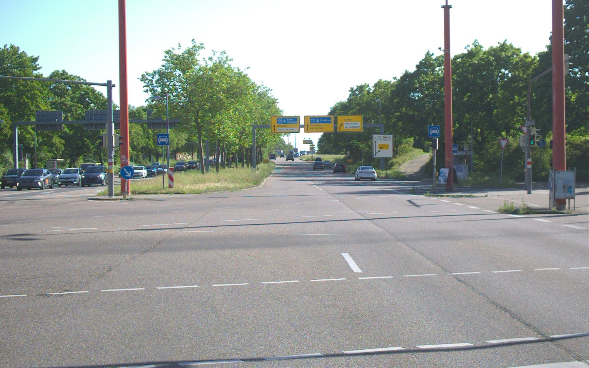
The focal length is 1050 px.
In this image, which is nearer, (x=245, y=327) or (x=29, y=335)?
(x=29, y=335)

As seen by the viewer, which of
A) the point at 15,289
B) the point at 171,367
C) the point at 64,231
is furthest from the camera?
the point at 64,231

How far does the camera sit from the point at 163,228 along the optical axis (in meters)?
24.2

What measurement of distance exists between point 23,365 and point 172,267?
7.27 metres

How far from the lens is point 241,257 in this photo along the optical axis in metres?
17.2

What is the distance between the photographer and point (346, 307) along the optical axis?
11416 mm

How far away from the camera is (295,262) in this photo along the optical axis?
16608 millimetres

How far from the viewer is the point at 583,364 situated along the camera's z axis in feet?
26.7

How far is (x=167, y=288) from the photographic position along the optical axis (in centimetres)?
1318

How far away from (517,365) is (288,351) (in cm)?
189

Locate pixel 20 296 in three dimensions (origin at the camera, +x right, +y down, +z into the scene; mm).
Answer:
(-3219, 1364, 12451)

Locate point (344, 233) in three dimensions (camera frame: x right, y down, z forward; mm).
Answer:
(1137, 1144, 22816)

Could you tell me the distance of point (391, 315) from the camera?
10817 mm

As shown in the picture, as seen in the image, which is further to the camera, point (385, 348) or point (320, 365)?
point (385, 348)

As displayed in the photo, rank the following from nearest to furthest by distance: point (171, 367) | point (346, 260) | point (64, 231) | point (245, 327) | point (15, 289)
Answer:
point (171, 367) < point (245, 327) < point (15, 289) < point (346, 260) < point (64, 231)

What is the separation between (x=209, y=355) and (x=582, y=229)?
56.1 ft

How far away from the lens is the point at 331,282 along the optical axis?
13750 millimetres

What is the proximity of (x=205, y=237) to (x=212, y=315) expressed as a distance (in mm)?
10559

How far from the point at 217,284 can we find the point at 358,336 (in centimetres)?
427

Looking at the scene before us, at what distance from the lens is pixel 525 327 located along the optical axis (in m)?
10.2

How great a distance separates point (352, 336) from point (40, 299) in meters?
4.39

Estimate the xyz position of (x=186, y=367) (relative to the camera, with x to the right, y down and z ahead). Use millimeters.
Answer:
(-804, 1414, 7975)

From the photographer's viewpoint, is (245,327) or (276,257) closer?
(245,327)
